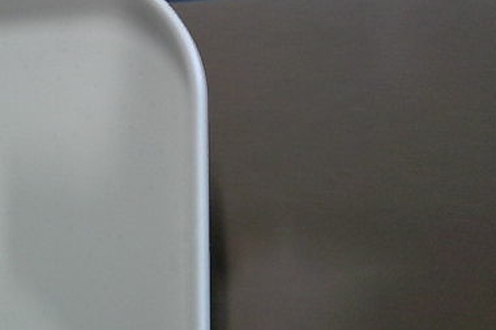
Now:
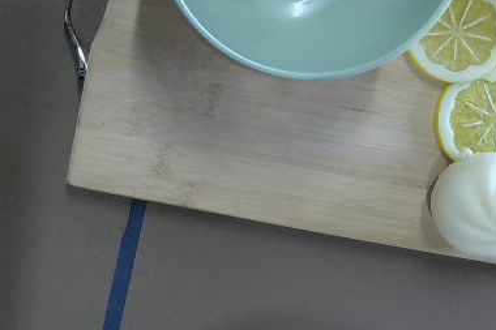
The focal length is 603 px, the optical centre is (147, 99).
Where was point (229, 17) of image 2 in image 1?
out of view
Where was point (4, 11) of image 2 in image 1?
out of view
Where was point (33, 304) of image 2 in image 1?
out of view
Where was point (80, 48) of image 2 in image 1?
out of view
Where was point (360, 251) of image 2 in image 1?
out of view
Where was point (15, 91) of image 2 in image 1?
out of view
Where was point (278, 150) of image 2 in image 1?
out of view
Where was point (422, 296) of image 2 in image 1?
out of view
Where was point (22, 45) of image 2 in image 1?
out of view
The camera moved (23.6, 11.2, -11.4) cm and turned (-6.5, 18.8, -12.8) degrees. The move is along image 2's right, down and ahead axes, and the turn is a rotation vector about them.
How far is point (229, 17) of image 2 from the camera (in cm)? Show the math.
Match in image 1: out of view, so can't triangulate
Depth ≈ 29.9 cm
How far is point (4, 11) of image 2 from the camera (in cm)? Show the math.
Match in image 1: out of view, so can't triangulate
Depth ≈ 34.0 cm
